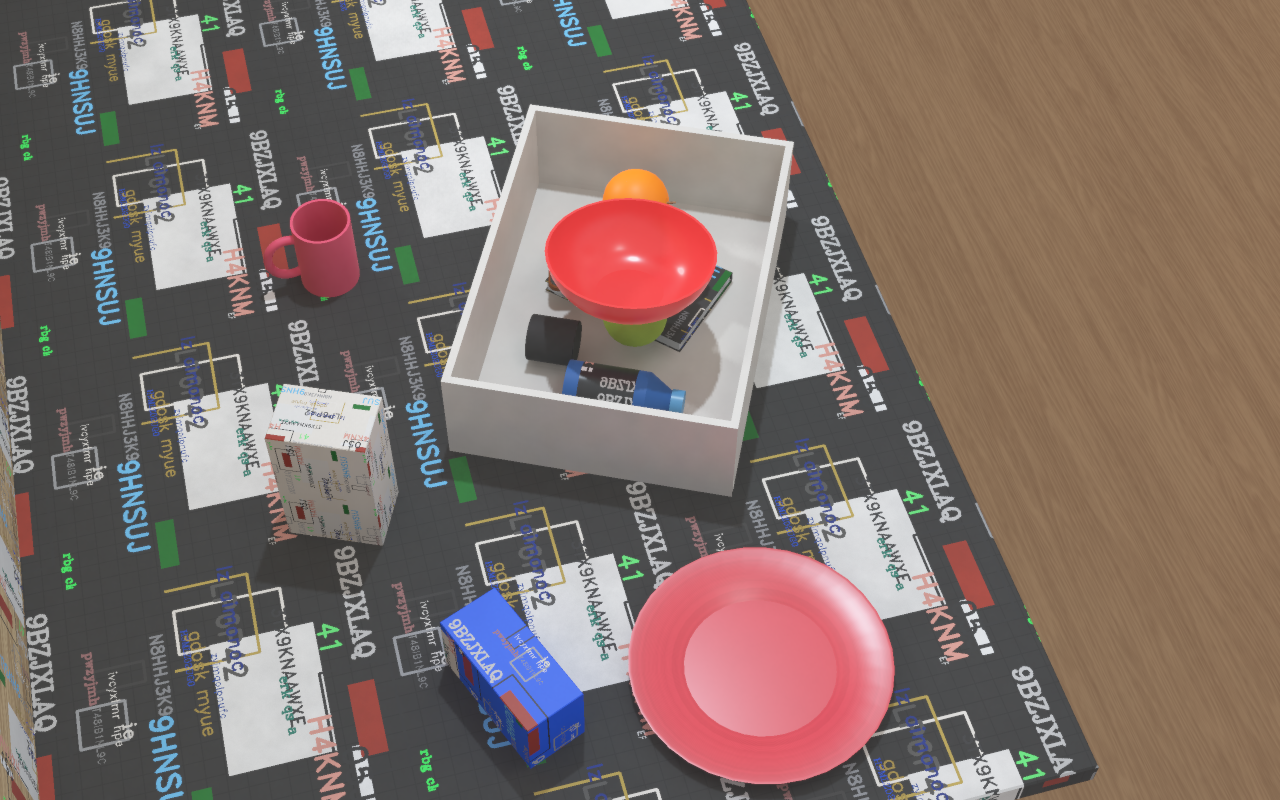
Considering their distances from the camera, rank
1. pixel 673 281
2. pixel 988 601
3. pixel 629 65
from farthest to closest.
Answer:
1. pixel 629 65
2. pixel 673 281
3. pixel 988 601

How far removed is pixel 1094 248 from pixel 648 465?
5.186 feet

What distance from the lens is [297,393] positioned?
1733mm

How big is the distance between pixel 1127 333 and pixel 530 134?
1.419m

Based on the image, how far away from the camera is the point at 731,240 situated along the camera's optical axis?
207.2 centimetres

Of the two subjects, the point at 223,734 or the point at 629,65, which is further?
the point at 629,65

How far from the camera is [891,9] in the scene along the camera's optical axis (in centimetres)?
354.4

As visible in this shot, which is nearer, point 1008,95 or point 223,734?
point 223,734

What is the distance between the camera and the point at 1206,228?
10.520 feet

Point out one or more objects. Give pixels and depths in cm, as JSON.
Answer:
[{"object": "bowl", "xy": [630, 259], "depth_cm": 194.2}]

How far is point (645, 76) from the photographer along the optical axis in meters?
2.237

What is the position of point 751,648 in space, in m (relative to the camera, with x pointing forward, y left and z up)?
(1.755, -0.108, -0.242)

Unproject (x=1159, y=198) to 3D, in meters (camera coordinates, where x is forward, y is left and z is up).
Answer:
(3.249, -0.935, 0.363)

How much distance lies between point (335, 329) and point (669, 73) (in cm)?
55.5

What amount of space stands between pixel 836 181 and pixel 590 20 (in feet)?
3.475

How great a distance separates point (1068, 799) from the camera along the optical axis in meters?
2.554

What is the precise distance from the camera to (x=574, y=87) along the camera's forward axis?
2224 millimetres

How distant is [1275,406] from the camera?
2.972 meters
